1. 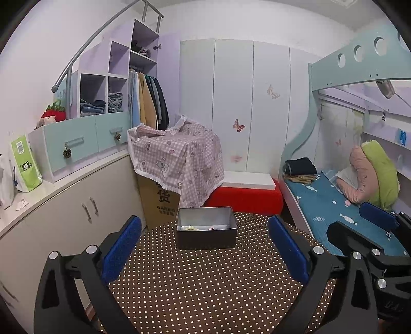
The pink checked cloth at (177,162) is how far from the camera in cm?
Close to 95.4 cm.
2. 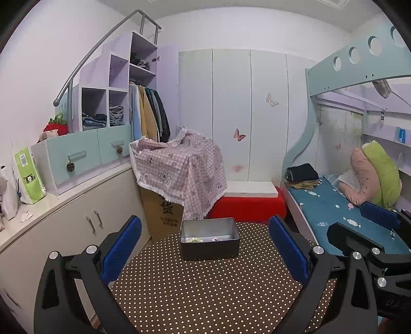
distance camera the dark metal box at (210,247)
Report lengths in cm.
The dark metal box at (210,247) sits about 34.5 cm away.
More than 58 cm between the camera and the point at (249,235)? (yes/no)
No.
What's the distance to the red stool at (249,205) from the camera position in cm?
Around 142.0 cm.
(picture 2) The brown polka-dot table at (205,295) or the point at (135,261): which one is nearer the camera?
That would be the brown polka-dot table at (205,295).
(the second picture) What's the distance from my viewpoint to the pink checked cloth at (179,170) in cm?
It's 96.6 cm away.
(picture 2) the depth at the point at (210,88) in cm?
About 148.4 cm from the camera.
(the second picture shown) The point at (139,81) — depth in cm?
It's 142.9 cm away.
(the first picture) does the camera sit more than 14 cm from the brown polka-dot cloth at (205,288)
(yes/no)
Yes.
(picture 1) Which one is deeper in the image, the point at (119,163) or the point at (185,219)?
The more distant is the point at (119,163).
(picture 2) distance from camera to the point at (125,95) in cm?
I'd say 106.7 cm.
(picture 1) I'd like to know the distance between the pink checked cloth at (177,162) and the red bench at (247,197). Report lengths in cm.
approx 78.4 cm
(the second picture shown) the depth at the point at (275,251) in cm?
36.8 cm or so.
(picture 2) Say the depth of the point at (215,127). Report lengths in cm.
The depth is 160.7 cm.
